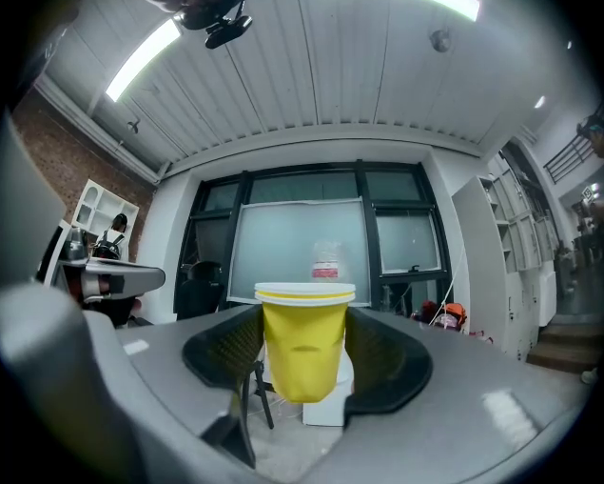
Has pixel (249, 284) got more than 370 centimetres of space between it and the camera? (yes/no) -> No.
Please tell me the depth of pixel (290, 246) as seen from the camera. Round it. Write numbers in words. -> One hundred sixty-five centimetres.
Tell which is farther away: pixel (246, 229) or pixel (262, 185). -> Pixel (262, 185).
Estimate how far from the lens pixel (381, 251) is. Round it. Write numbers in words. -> One hundred forty-six centimetres.
